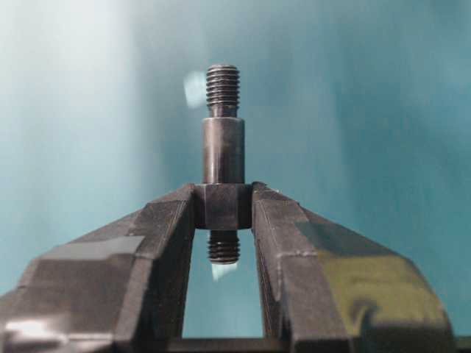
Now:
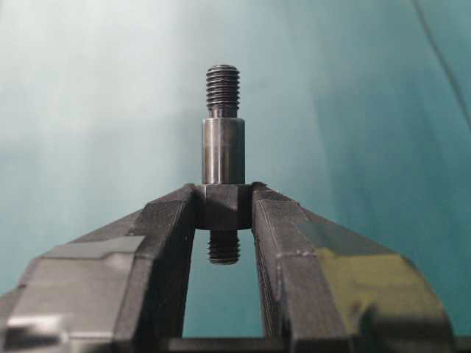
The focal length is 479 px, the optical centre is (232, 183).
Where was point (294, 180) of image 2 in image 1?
[276, 59]
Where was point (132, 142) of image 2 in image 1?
[83, 17]
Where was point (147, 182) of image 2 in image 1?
[106, 67]
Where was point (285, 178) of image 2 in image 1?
[267, 56]
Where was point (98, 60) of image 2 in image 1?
out of view
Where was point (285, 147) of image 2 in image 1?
[266, 18]
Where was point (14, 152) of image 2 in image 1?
out of view
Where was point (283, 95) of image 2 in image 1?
out of view
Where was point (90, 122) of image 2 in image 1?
out of view
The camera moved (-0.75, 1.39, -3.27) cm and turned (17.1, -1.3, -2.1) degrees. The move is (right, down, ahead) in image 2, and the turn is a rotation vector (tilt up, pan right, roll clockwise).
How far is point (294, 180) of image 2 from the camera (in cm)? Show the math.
Same point in image 1: (276, 59)
Lens distortion: small
Corrected for the turn = (276, 59) rotated by (-17.1, 1.3, 2.1) degrees = (287, 206)
Disparity in y = 206 − 180 = 26 px
Pixels from centre = 206 − 183 = 23 px
Depth = (focal length × move down − pixels from centre × move ahead) / disparity = (479 × 1.39 − 23 × (-3.27)) / 26 = (665.81 − (-75.21)) / 26 = 741.02 / 26 = 28.5 cm
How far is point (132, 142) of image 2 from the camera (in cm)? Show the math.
Same point in image 1: (83, 17)
Lens distortion: small
Corrected for the turn = (83, 17) rotated by (-17.1, 1.3, 2.1) degrees = (106, 162)
Disparity in x = 106 − 132 = -26 px
Pixels from centre = 106 − 232 = -126 px
Depth = (focal length × move right − pixels from centre × move ahead) / disparity = (479 × (-0.75) − (-126) × (-3.27)) / (-26) = (-359.25 − 412.02) / (-26) = -771.27 / (-26) = 29.7 cm
